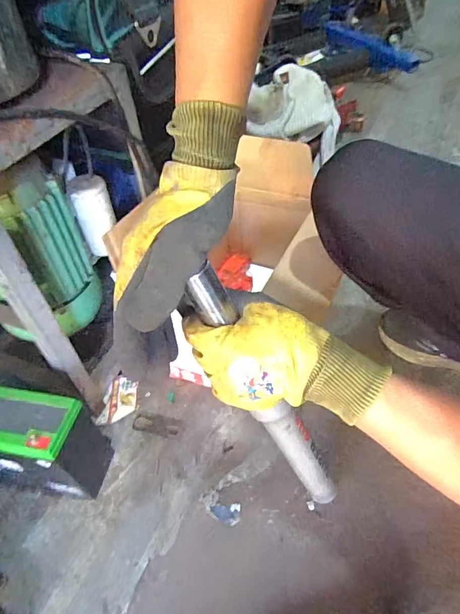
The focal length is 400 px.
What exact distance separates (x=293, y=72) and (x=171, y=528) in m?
1.10

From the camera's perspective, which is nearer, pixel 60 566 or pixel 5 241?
pixel 5 241

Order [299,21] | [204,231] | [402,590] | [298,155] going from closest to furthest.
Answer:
[204,231]
[402,590]
[298,155]
[299,21]

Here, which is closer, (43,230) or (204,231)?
(204,231)

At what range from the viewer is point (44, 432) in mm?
487

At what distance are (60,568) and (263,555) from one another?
27.0cm

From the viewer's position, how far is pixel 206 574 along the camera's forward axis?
0.51m

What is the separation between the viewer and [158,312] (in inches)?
11.11

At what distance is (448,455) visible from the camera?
300 mm

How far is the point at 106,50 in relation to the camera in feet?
1.76

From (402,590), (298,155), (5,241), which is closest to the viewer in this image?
(5,241)

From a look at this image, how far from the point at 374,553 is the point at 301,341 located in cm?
38.2

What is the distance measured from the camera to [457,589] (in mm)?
490

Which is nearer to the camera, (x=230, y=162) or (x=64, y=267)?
(x=230, y=162)

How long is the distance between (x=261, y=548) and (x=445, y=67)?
1880mm

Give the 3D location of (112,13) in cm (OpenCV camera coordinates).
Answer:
(-14.7, -36.7, 50.1)

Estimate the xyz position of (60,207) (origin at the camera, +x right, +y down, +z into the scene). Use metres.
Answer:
(-0.239, -0.140, 0.563)

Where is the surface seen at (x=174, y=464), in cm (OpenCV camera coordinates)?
(-8.5, 24.3, 61.8)

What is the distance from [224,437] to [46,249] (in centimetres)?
38.4

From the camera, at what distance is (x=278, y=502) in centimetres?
56.6

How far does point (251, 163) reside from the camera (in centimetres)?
70.8

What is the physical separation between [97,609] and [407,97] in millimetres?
1682

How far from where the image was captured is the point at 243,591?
0.50 meters
